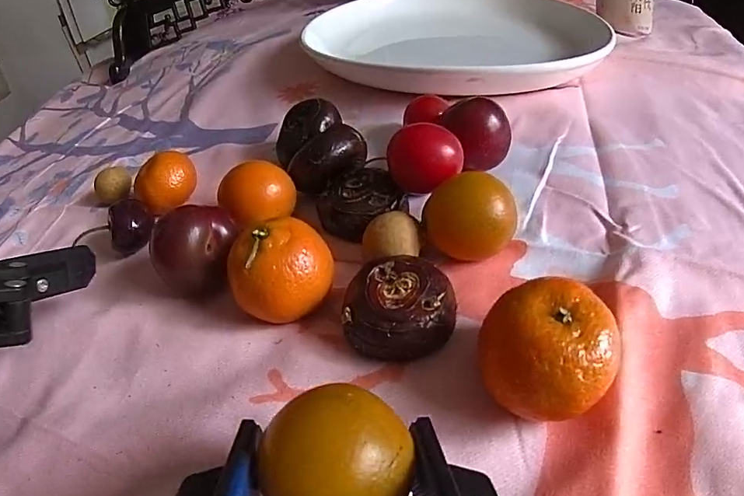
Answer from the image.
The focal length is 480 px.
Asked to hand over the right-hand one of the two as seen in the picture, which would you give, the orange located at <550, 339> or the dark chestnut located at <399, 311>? the orange
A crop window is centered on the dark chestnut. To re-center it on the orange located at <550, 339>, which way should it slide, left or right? right
